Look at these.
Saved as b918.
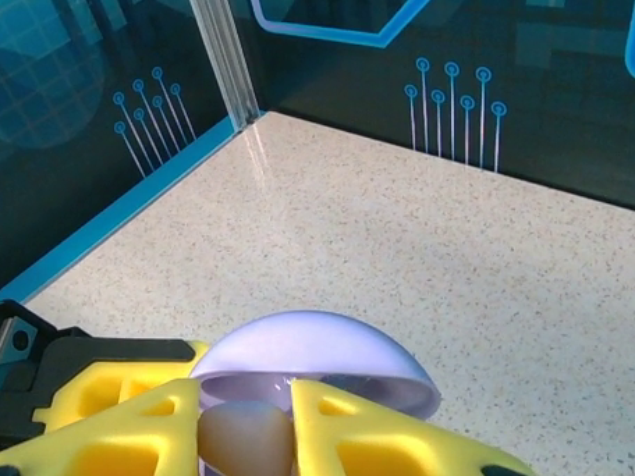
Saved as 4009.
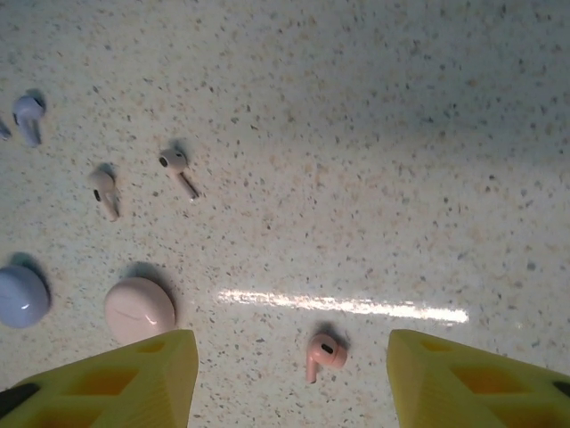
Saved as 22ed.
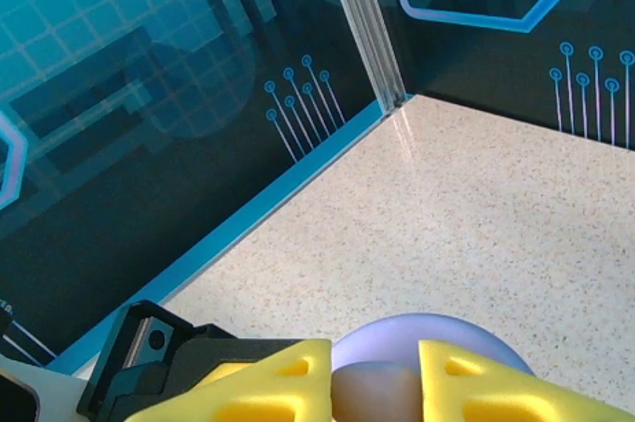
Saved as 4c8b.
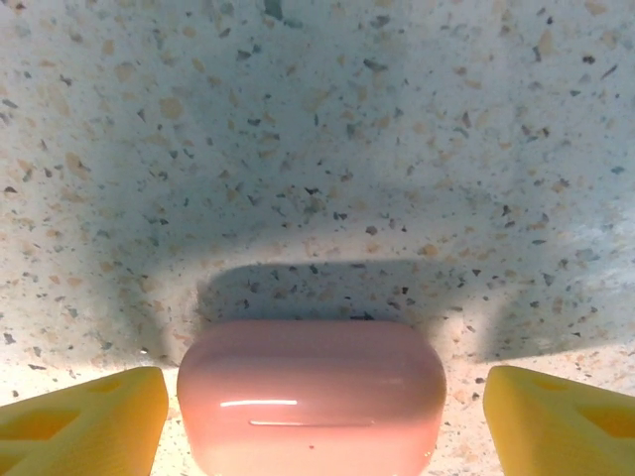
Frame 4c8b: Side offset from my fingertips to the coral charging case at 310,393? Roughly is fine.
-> Left: 3 mm.
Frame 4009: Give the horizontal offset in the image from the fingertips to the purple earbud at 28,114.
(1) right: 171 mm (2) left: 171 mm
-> 2
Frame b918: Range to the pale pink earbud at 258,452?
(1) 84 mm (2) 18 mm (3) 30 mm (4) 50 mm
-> 1
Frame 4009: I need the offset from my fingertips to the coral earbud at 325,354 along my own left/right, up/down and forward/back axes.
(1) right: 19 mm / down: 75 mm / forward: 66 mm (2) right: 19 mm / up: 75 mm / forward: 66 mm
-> 1
